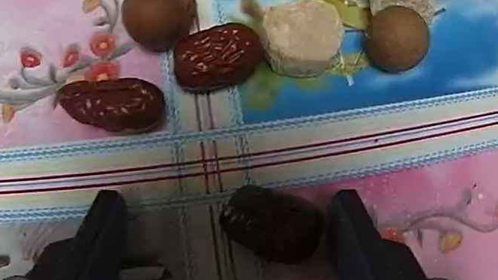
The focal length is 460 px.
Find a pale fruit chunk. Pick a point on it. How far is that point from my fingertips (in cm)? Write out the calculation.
Where the fingertips would meet: pixel (223, 206), depth ~ 13.1 cm
Pale fruit chunk: pixel (302, 33), depth ~ 14.2 cm
Forward = object depth - fingertip depth = 14.2 - 13.1 = 1.1 cm
Right of the fingertips ~ 2.4 cm
Down from the fingertips ~ -5.1 cm
Total distance = sqrt(forward**2 + right**2 + down**2) = sqrt(1.1**2 + 2.4**2 + (-5.1)**2) = 5.7 cm
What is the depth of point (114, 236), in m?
0.10
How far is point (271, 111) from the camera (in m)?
0.14
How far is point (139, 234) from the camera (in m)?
0.12
